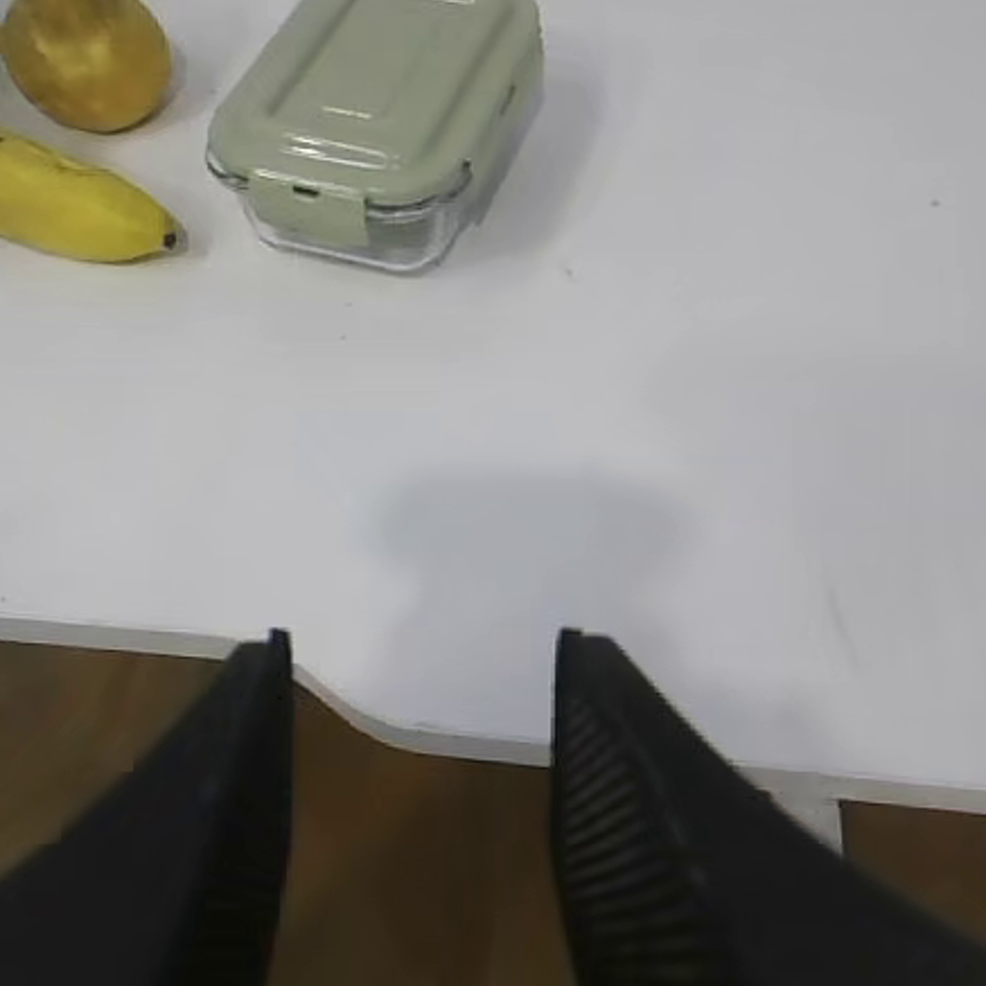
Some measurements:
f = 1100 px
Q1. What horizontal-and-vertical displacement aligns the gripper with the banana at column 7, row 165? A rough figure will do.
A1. 16 centimetres to the left; 0 centimetres up

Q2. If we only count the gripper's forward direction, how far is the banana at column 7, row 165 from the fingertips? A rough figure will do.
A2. ~36 centimetres

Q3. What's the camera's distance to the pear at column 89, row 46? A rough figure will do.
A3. ~47 centimetres

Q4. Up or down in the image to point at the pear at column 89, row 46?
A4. up

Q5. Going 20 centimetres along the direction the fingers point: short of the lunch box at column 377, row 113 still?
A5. yep

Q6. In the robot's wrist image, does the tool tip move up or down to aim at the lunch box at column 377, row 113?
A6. up

